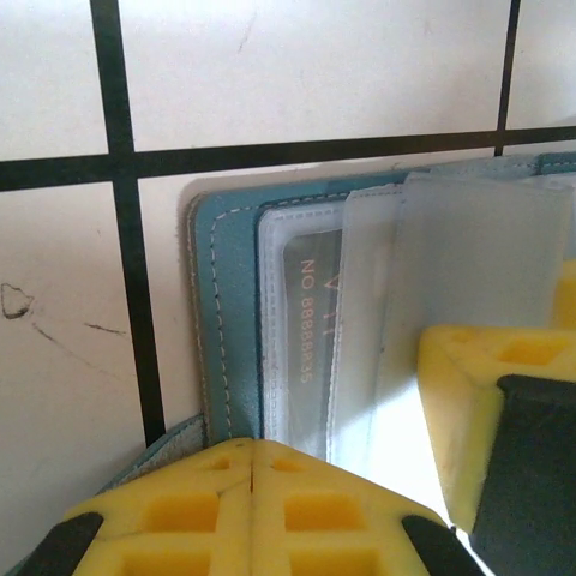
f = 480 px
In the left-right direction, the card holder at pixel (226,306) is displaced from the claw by 5 mm left.
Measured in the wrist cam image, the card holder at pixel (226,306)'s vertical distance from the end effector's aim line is 33 mm up.
